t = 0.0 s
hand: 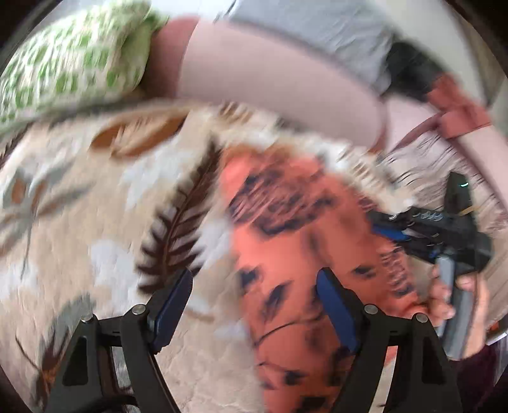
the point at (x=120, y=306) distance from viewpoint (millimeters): 110
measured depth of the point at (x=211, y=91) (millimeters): 338
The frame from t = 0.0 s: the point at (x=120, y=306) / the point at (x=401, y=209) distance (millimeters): 516
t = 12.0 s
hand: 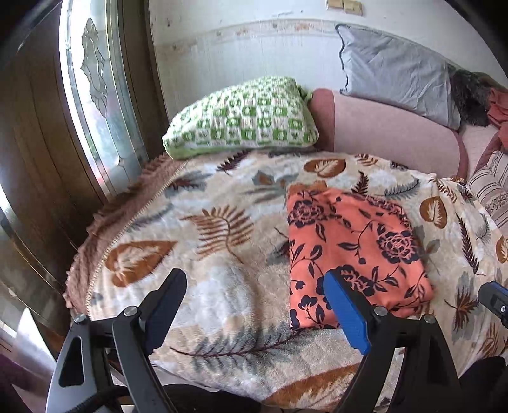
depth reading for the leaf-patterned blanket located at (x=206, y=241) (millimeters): 350
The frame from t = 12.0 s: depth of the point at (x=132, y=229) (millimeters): 385
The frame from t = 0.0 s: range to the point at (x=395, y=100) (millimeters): 546
